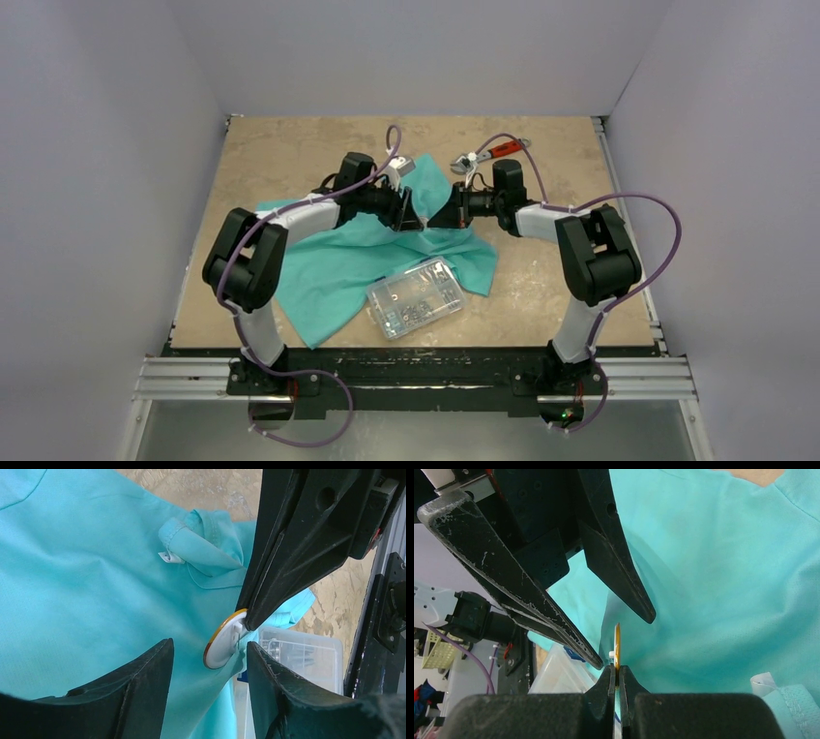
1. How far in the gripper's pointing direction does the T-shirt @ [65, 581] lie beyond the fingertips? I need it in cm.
5.5 centimetres.
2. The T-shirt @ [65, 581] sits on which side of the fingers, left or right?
Left.
